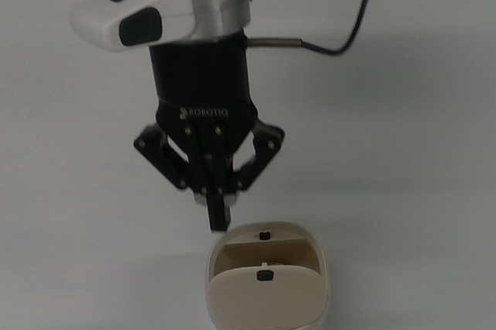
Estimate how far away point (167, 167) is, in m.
0.59
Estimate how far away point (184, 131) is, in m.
0.56
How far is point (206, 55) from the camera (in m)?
0.51
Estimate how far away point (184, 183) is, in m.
0.60
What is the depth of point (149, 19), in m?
0.48
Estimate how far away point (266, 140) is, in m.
0.57
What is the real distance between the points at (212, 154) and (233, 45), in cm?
9.6
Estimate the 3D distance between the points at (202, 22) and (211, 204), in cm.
17.1
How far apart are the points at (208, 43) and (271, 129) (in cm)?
8.6
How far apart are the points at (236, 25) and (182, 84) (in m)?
0.06
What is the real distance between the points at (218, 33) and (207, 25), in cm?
1.1
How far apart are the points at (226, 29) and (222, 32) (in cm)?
1.4
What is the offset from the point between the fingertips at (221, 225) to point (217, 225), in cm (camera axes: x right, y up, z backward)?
-0.2, 0.0, 1.0
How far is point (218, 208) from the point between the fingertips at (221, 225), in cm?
2.6
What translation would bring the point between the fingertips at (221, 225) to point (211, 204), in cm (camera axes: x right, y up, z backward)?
-0.5, 1.9, 2.3
